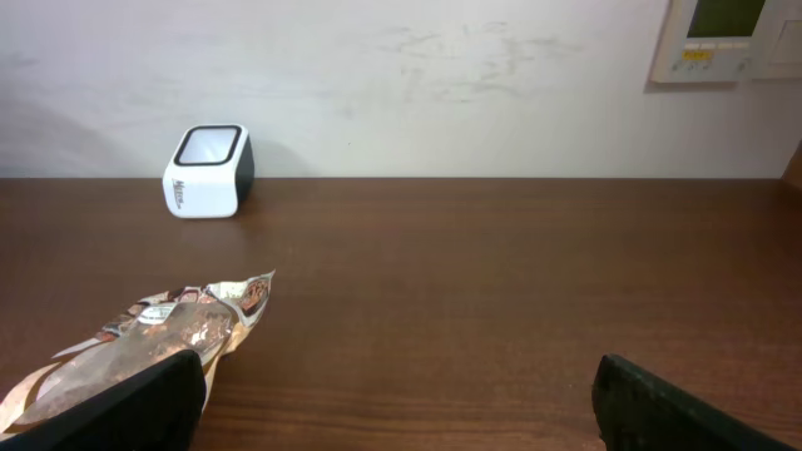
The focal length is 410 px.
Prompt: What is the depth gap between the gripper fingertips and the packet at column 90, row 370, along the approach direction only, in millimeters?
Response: Around 127 mm

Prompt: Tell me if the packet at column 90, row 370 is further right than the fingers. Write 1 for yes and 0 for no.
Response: 0

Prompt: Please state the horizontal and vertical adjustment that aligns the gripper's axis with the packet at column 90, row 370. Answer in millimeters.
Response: 202 mm to the left, 125 mm down

